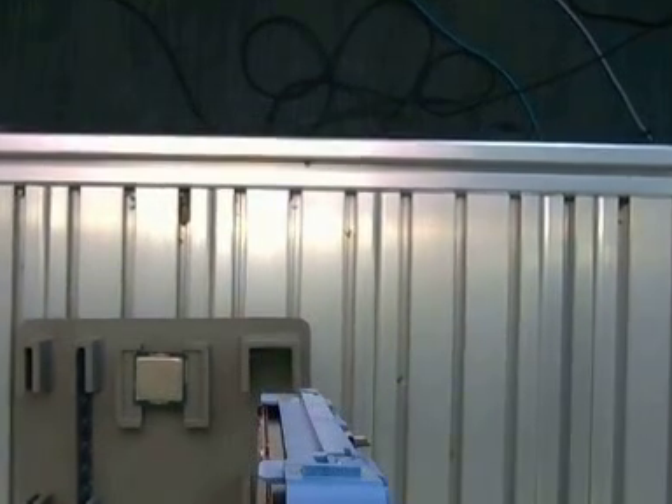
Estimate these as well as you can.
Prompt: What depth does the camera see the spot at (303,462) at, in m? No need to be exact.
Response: 0.14 meters

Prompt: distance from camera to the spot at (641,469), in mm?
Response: 512 millimeters

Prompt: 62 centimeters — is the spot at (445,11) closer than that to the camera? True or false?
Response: False

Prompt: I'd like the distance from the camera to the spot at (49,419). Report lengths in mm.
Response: 468 millimeters

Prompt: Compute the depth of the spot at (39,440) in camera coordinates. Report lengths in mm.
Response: 467 millimeters

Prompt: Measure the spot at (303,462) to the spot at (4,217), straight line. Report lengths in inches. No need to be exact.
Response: 17 inches

